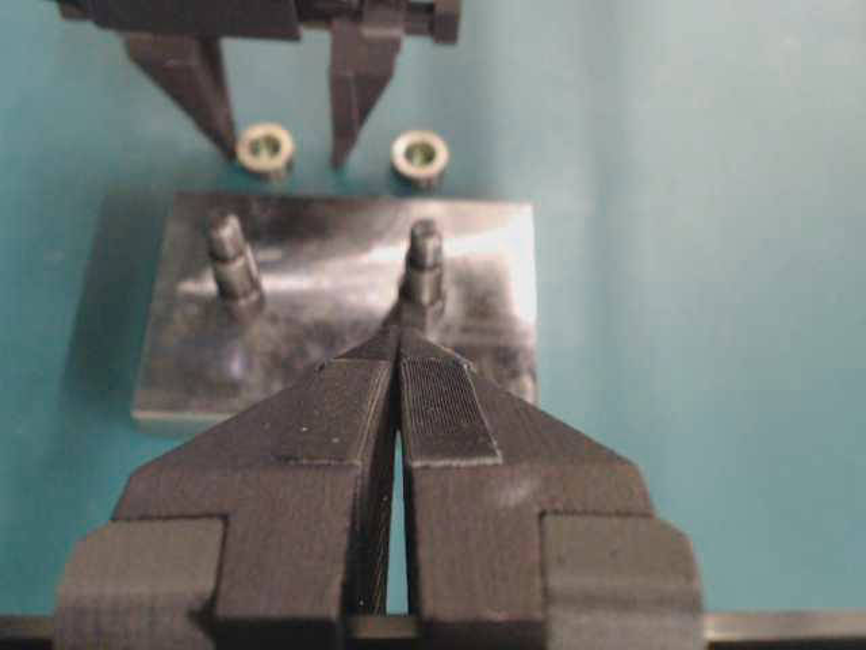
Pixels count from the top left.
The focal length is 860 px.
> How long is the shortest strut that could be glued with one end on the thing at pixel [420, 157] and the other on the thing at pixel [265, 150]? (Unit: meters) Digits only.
0.04
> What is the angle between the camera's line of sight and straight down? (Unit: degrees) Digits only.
27
